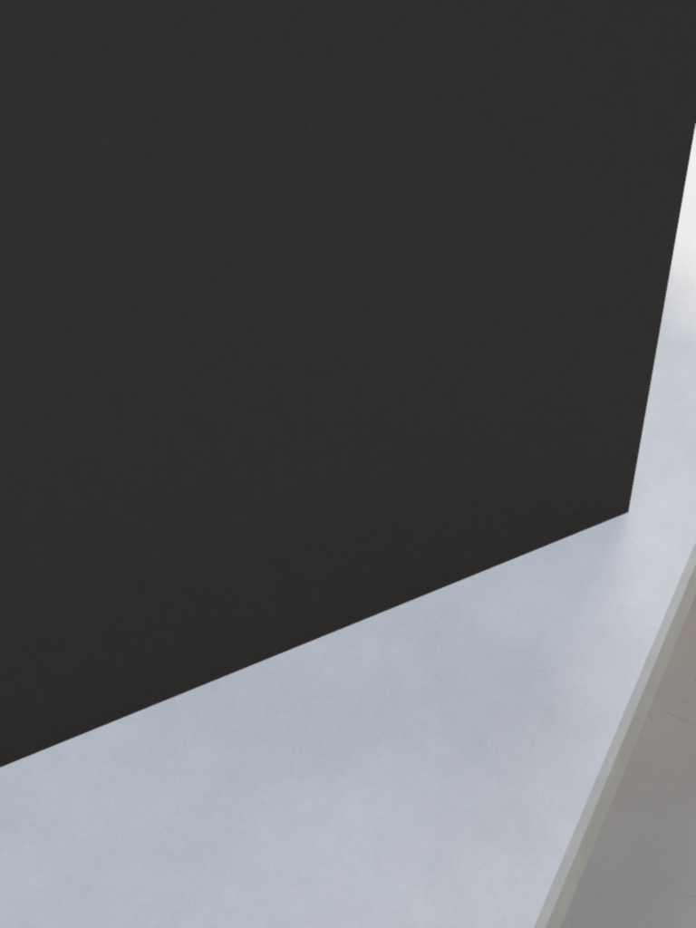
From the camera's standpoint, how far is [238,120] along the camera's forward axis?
0.262 m

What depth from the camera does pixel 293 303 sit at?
0.965 feet

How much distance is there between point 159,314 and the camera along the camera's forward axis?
0.918 ft

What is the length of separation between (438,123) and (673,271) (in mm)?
210

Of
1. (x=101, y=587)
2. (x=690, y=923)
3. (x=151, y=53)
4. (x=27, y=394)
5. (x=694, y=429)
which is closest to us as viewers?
(x=151, y=53)

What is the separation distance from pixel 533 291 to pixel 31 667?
135 millimetres

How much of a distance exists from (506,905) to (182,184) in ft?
0.529

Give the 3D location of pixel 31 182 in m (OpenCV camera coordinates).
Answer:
(-0.053, -0.047, 0.250)

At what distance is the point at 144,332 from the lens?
0.921 ft

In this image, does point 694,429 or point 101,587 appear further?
point 694,429

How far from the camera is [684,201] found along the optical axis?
0.504m

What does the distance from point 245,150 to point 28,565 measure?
0.096 m

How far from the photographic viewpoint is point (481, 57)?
0.279 m

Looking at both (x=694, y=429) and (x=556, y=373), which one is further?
(x=694, y=429)

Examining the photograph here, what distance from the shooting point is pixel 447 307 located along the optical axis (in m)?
0.316

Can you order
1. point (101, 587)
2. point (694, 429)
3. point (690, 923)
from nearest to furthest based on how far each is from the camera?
point (101, 587) → point (694, 429) → point (690, 923)

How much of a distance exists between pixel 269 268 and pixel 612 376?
4.21 inches

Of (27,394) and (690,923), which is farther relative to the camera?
(690,923)

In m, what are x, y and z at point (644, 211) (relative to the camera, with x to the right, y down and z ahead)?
(0.065, -0.055, 0.327)

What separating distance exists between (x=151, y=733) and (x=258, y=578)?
44 millimetres

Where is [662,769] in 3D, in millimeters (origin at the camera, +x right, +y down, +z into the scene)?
(223, 216, 1061)

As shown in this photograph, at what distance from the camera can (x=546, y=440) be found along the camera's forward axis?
0.360 m

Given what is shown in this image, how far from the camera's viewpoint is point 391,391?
0.323 meters
